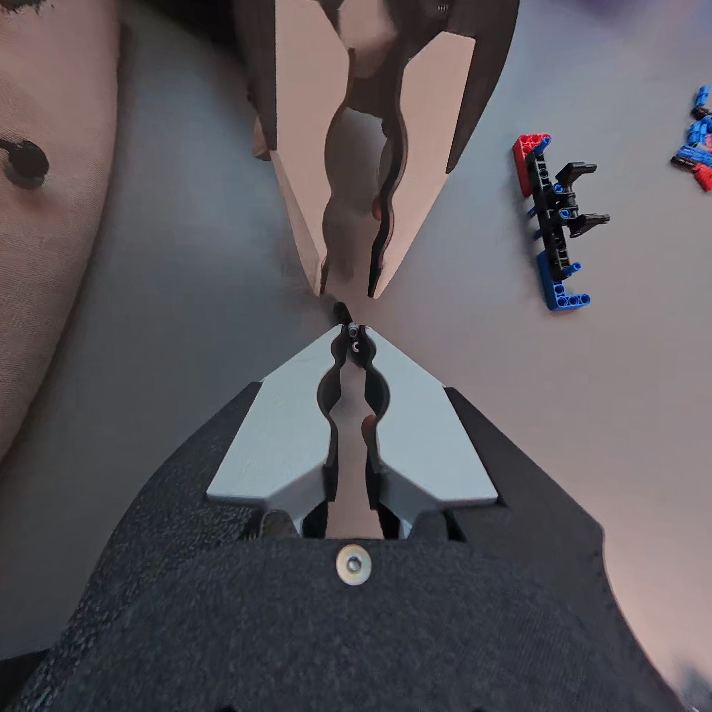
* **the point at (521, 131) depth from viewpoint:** 0.208 metres.
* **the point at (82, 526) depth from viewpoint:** 0.147 metres.
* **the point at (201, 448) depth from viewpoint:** 0.074 metres.
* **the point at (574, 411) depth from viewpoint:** 0.183 metres.
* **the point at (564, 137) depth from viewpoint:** 0.211 metres.
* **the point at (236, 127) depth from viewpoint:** 0.186 metres.
